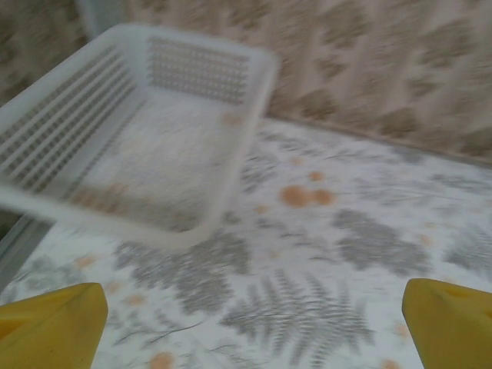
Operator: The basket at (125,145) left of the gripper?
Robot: yes
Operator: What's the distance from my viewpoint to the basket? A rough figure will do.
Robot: 17 inches
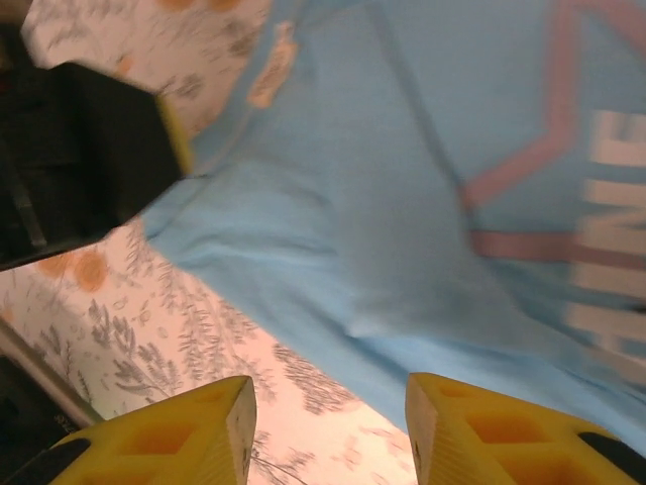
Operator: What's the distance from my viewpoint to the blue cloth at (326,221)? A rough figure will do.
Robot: 8 inches
